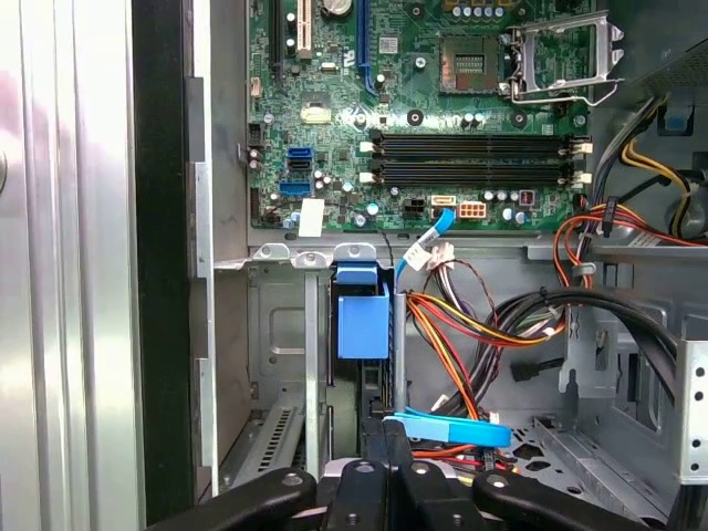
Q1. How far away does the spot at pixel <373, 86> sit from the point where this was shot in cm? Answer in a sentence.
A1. The spot at pixel <373, 86> is at a depth of 31.2 centimeters.

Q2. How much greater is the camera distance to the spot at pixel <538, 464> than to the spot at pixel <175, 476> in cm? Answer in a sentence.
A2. From the camera, the spot at pixel <538, 464> is more distant than the spot at pixel <175, 476> by 11.2 centimeters.

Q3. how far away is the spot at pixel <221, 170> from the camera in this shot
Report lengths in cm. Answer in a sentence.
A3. The spot at pixel <221, 170> lies at roughly 26.6 centimeters from the camera.

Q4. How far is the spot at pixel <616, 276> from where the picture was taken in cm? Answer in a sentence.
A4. The photo places the spot at pixel <616, 276> at a depth of 28.1 centimeters.

